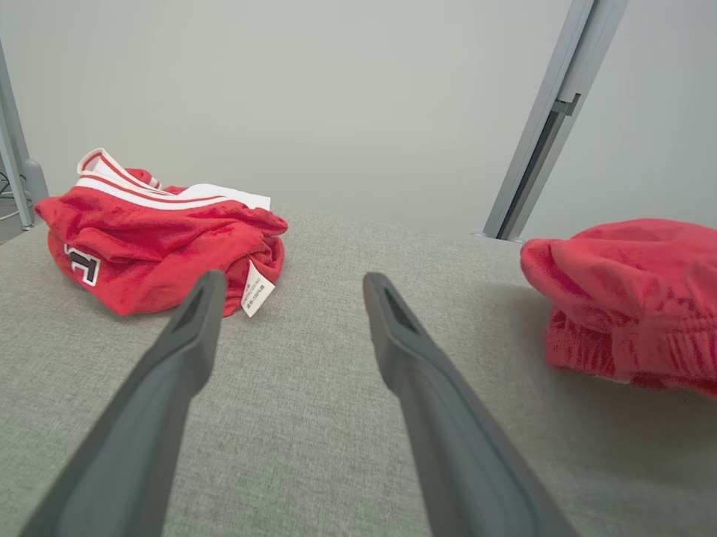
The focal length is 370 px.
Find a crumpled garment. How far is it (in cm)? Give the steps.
Position in the image: (158, 239)
Edge pixels: (35, 209), (276, 280)
Size in the image = √((276 - 35)² + (280 - 209)²) = 251 px
True size ≈ 16.6 cm
Distance = focal length × true size / size in the image = 370 × 16.6 / 251 = 24.5 cm
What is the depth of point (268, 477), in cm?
16.5
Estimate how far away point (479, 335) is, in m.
0.250
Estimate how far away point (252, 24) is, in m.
0.589
